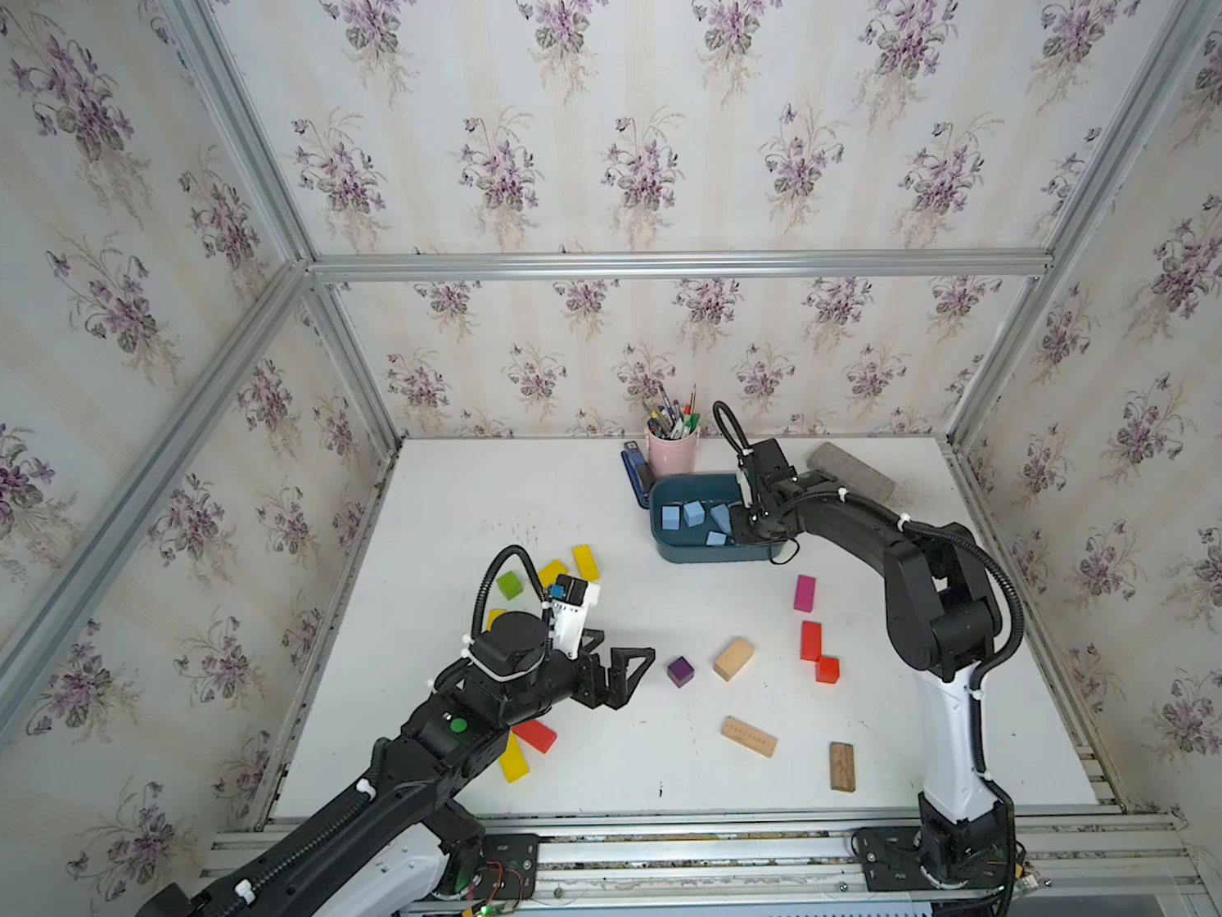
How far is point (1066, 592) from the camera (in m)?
0.983
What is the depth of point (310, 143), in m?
0.832
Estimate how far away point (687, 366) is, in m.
1.152
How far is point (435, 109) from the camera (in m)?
0.819
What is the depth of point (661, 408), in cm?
110.7
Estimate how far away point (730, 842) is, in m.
0.774
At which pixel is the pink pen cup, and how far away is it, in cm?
(665, 458), 113.2 cm
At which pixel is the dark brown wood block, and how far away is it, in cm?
(841, 755), 82.6 cm
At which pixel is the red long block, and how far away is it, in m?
(810, 630), 0.954 m
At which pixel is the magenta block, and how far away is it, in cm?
(804, 588), 99.9 cm
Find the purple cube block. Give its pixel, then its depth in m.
(679, 670), 0.890 m
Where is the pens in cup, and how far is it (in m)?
(670, 422), 1.125 m
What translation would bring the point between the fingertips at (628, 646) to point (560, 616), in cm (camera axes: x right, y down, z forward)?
-7.4, -5.5, -8.1
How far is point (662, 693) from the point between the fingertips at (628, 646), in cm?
17.5
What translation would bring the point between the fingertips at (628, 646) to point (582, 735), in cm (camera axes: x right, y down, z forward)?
-7.0, 14.9, 8.3
